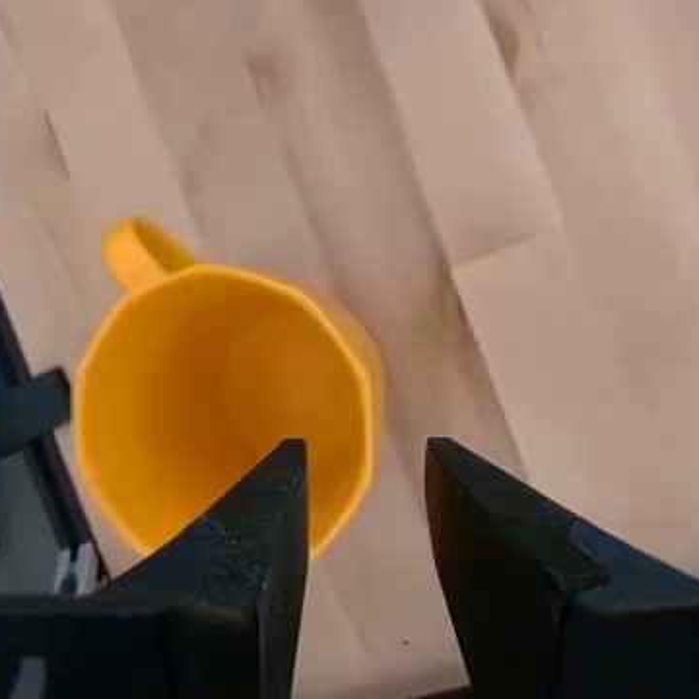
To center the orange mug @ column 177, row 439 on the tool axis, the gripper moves 6 cm to the left and 5 cm down.
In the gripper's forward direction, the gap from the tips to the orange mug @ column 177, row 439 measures 10 cm.
